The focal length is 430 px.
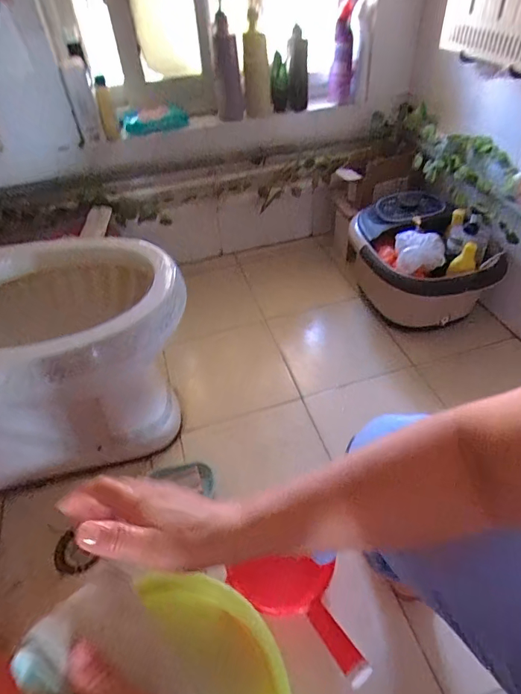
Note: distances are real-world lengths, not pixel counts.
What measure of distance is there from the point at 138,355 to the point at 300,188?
0.868 m

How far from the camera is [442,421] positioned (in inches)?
12.79

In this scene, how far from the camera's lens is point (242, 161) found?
120.7 cm

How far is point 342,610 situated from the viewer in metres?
0.670

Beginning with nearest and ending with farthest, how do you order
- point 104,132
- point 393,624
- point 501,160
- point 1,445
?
point 393,624, point 1,445, point 501,160, point 104,132

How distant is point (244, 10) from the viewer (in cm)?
117.6

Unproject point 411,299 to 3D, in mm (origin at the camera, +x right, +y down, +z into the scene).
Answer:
(372, -118, 1050)

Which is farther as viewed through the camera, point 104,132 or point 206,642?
point 104,132

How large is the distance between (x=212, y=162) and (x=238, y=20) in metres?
0.385

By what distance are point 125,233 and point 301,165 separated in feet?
1.825

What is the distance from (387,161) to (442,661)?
1.141 metres

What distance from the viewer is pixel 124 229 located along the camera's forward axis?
1222mm

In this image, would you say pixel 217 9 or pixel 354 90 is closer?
pixel 217 9

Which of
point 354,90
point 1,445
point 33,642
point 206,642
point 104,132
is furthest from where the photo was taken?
point 354,90

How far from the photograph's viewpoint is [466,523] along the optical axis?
1.016 feet

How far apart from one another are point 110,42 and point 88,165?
1.098ft

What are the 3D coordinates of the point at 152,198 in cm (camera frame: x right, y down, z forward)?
(-32.5, -44.5, 128.0)

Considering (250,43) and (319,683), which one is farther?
(250,43)

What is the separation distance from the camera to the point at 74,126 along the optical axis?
3.608 ft

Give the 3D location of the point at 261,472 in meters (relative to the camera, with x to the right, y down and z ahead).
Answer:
(0.002, 0.271, 0.923)

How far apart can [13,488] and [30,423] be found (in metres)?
0.155

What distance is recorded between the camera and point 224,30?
46.30 inches

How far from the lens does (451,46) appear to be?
92.0 cm
